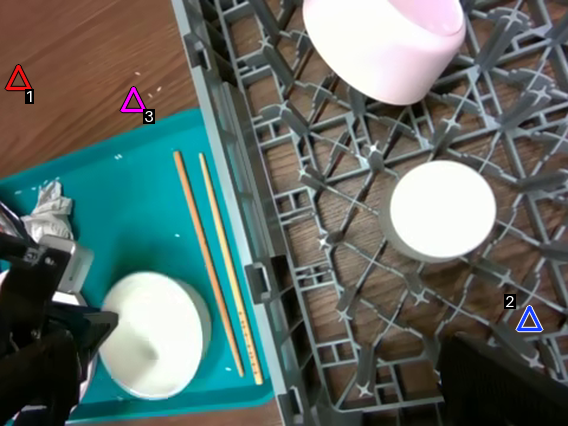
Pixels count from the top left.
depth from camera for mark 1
48.0cm
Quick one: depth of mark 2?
31.9cm
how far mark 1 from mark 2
62.8cm
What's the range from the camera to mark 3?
43.3cm
